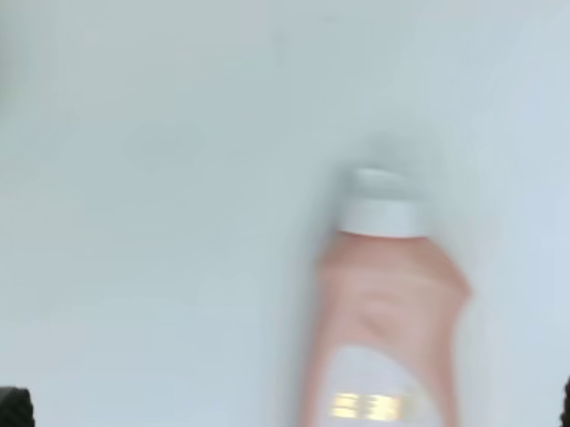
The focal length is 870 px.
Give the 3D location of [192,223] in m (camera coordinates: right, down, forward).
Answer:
(-0.030, 0.003, 0.283)

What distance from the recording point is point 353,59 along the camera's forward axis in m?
0.28

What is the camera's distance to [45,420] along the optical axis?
288mm

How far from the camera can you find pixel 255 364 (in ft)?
0.95

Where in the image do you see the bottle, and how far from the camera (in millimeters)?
(382,379), 271 millimeters

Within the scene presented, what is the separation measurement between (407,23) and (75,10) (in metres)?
0.11

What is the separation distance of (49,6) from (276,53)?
0.242 ft

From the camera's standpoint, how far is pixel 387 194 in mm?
282

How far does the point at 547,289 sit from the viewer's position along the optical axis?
0.974 ft

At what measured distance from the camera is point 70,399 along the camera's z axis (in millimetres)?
288

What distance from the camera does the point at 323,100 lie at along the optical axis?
0.932 ft

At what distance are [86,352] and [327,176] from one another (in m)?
0.10

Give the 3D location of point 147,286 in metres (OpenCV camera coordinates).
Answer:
(-0.045, 0.024, 0.284)

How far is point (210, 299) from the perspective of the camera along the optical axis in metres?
0.29

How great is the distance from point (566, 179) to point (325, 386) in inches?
4.16
